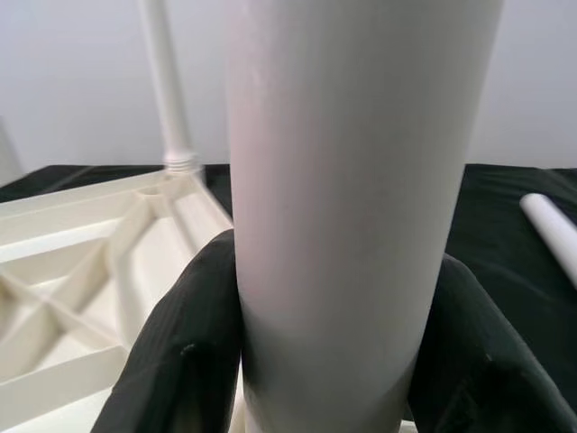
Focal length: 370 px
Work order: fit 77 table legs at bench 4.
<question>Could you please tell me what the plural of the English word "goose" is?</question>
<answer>The plural of "goose" is "geese".</answer>
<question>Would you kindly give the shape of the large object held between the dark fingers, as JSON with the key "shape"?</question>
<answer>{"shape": "cylinder"}</answer>
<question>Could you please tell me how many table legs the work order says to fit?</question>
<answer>The work order says to fit 77 table legs.</answer>
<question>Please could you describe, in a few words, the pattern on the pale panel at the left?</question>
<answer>Raised, crisscrossing ribs</answer>
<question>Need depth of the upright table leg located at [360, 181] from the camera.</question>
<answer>Approximately 2.0 inches.</answer>
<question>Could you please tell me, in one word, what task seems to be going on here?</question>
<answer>Assembly</answer>
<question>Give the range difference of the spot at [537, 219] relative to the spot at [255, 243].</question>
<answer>Approximately 13.3 inches.</answer>
